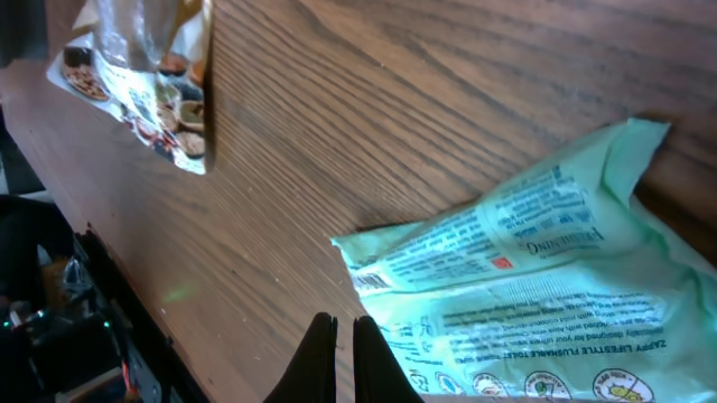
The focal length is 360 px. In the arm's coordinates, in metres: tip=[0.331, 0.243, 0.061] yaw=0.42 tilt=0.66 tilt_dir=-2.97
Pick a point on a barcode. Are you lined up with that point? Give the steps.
Barcode: pixel (370, 281)
Spot straight below the gripper: (424, 275)
Error right in the image ~ -0.024 m
Error up in the image ~ -0.012 m
Image right, in the arm's axes = (cos(yaw), sin(yaw)) = (cos(0.42), sin(0.42)) = (0.913, 0.408)
Image up, in the arm's axes = (-sin(yaw), cos(yaw)) = (-0.408, 0.913)
Move = error right * image right + error up * image up = -0.024 * (0.913, 0.408) + (-0.012) * (-0.408, 0.913) = (-0.017, -0.021) m
Target = tip + move = (0.331, 0.243) + (-0.017, -0.021) = (0.314, 0.222) m
Length of the move = sqrt((-0.017)**2 + (-0.021)**2) = 0.027 m
Lined up (within 0.02 m)? 0.027 >= 0.02, so no
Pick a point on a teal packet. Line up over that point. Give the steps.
Teal packet: pixel (539, 296)
Spot straight below the gripper: (424, 275)
Error right in the image ~ 0.037 m
Error up in the image ~ 0.007 m (as if seen from straight overhead; perspective puts the point's pixel below the landing spot)
Image right, in the arm's axes = (cos(yaw), sin(yaw)) = (cos(0.42), sin(0.42)) = (0.913, 0.408)
Image up, in the arm's axes = (-sin(yaw), cos(yaw)) = (-0.408, 0.913)
Move = error right * image right + error up * image up = 0.037 * (0.913, 0.408) + 0.007 * (-0.408, 0.913) = (0.031, 0.021) m
Target = tip + move = (0.331, 0.243) + (0.031, 0.021) = (0.362, 0.264) m
Length of the move = sqrt(0.031**2 + 0.021**2) = 0.037 m
Lined up before moving (within 0.02 m)? 0.037 >= 0.02, so no
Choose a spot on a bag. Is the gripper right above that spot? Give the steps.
Bag: pixel (130, 63)
Spot straight below the gripper: (424, 275)
Error right in the image ~ -0.182 m
Error up in the image ~ 0.077 m
Image right, in the arm's axes = (cos(yaw), sin(yaw)) = (cos(0.42), sin(0.42)) = (0.913, 0.408)
Image up, in the arm's axes = (-sin(yaw), cos(yaw)) = (-0.408, 0.913)
Move = error right * image right + error up * image up = -0.182 * (0.913, 0.408) + 0.077 * (-0.408, 0.913) = (-0.198, -0.004) m
Target = tip + move = (0.331, 0.243) + (-0.198, -0.004) = (0.133, 0.239) m
Length of the move = sqrt((-0.198)**2 + (-0.004)**2) = 0.198 m
Lined up (within 0.02 m)? 0.198 >= 0.02, so no
